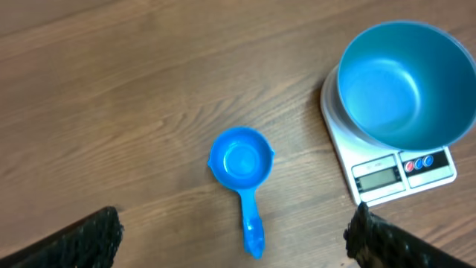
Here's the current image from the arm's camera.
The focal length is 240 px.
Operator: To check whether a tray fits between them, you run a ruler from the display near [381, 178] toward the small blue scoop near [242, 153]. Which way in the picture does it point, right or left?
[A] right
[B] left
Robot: B
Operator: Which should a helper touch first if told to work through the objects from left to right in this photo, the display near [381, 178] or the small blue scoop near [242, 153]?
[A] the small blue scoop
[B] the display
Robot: A
